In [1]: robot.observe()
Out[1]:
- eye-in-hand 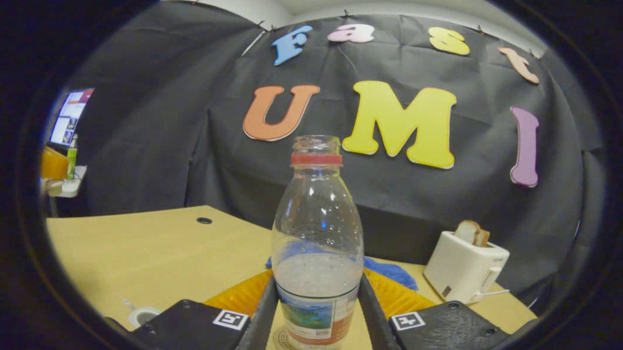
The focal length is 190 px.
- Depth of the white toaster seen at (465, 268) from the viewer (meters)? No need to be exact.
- 0.26 m
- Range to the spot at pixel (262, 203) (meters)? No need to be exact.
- 0.70 m
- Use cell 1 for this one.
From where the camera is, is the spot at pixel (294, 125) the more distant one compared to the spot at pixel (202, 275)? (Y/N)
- Y
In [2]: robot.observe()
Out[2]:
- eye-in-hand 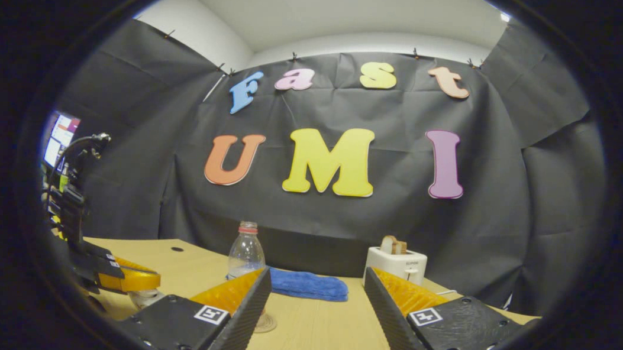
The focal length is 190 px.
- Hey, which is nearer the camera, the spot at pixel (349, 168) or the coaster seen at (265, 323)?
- the coaster seen at (265, 323)
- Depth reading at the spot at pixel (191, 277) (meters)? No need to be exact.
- 0.39 m
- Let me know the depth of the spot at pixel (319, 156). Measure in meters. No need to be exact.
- 0.78 m
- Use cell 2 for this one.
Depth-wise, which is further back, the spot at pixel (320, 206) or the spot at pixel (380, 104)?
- the spot at pixel (380, 104)
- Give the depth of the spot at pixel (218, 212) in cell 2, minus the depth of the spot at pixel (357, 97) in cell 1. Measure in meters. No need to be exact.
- 0.16 m
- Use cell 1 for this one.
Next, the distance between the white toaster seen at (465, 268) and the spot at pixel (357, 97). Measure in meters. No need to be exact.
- 0.67 m
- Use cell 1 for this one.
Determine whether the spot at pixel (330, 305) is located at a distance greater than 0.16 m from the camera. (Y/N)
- N
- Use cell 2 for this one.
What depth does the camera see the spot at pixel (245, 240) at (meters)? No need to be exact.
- 0.28 m
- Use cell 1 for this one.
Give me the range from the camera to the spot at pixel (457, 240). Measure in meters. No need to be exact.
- 0.34 m
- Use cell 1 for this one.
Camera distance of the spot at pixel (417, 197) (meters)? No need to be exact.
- 0.49 m
